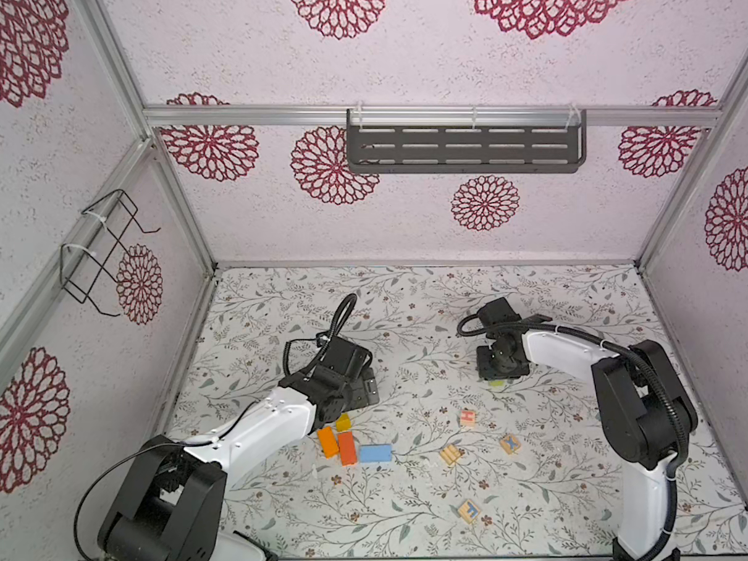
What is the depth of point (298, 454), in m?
0.91
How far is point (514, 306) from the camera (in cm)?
114.9
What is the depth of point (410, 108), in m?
0.94
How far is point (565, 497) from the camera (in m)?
0.86
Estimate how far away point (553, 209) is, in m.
1.16
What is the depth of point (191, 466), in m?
0.47
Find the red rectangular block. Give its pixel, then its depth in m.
(345, 440), 0.921 m
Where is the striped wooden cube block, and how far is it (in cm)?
(450, 453), 89.4 cm
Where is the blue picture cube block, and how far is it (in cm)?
(470, 511), 82.4 cm
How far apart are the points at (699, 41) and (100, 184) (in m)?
1.14
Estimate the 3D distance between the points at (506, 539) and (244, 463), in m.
0.52
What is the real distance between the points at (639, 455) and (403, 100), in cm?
77.8
